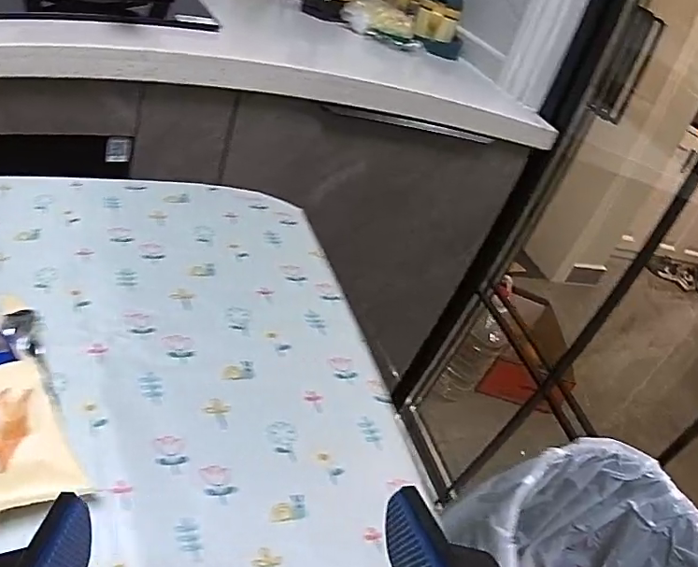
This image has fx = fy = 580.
Which one is less deep in the scene, the point at (672, 94) or the point at (361, 516)? Reply in plain English. Answer: The point at (361, 516), it seems.
The point at (672, 94) and the point at (470, 70): distance? Measure in centimeters. Reply in plain English. Answer: The distance is about 38.1 cm.
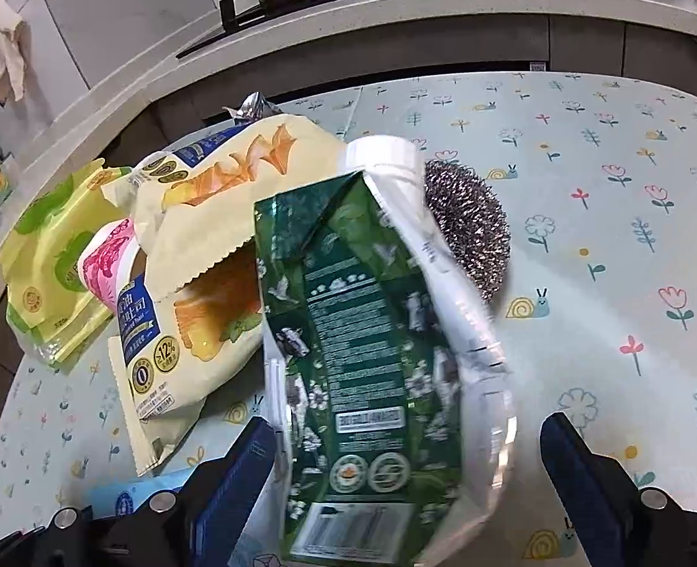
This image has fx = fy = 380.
Which one is less deep in the scene, the point at (295, 9) or the point at (694, 130)? Reply in plain English. Answer: The point at (694, 130), it seems.
The point at (169, 103) and the point at (295, 9): distance? Measure in centimeters. Reply in plain English. Answer: The distance is about 28.1 cm.
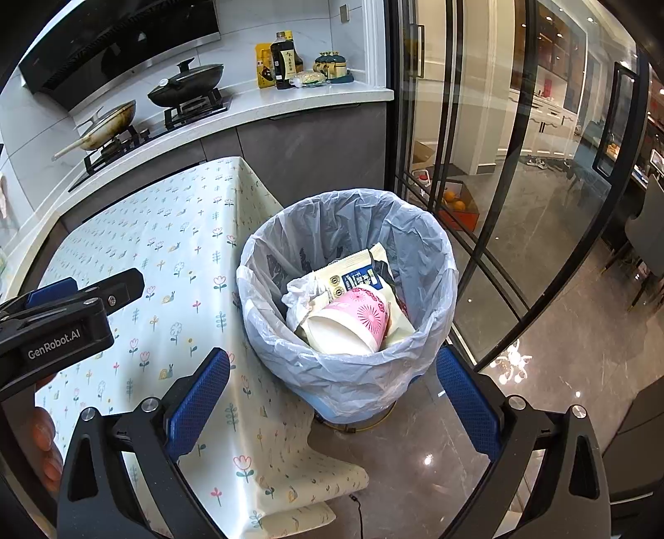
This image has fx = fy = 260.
Which one is less deep in the scene, the point at (125, 343) or the point at (381, 215)? Reply in plain English. Answer: The point at (125, 343), it seems.
The point at (513, 308) and the point at (461, 178): distance? Measure in centimeters. Reply in plain English. Answer: The distance is about 39.3 cm.
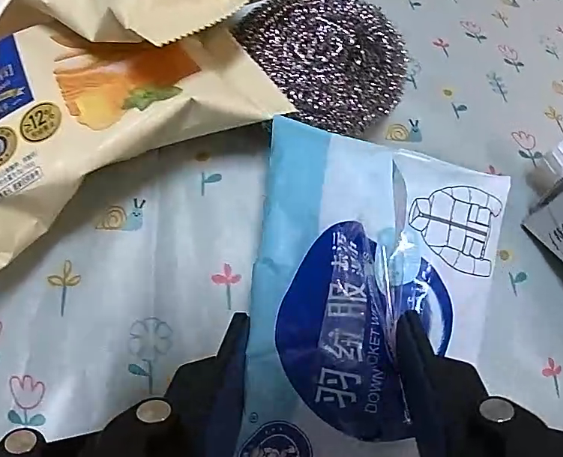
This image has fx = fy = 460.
Which one is less deep in the scene, the point at (419, 46) or the point at (91, 41)? Reply in plain English. Answer: The point at (91, 41), it seems.
The point at (291, 61) and the point at (89, 246): distance? Measure in centimeters. Reply in plain English. Answer: The distance is about 11.2 cm.
